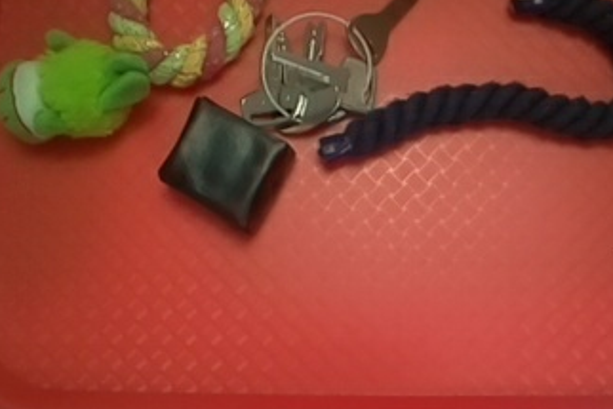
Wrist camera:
- Would pushing the green animal away from the black pouch send it rightward in this image?
= no
- Camera's view: is rightward or leftward the way to push the black pouch so it ends up touching the green animal?
= leftward
